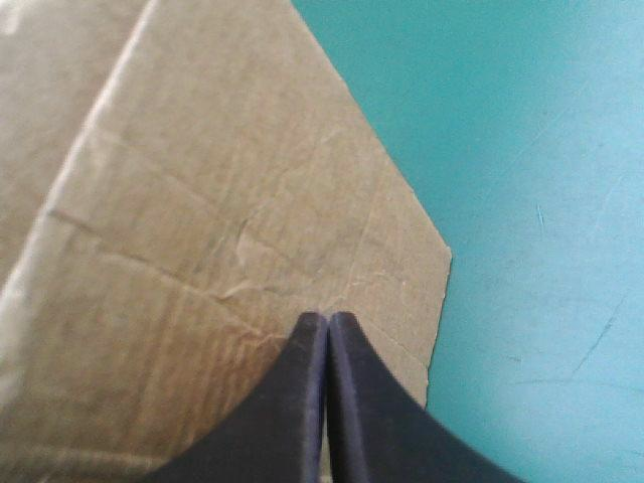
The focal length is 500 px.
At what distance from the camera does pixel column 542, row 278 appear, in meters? Looks like 0.213 m.
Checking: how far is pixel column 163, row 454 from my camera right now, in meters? It's roughly 0.092 m from the lens.
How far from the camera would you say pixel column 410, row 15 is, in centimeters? 31.4 cm, roughly.
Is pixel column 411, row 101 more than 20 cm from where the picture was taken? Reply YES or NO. YES
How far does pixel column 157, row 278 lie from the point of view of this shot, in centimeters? Roughly 8.9 cm.
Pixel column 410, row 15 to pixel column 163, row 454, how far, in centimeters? 29.3 cm
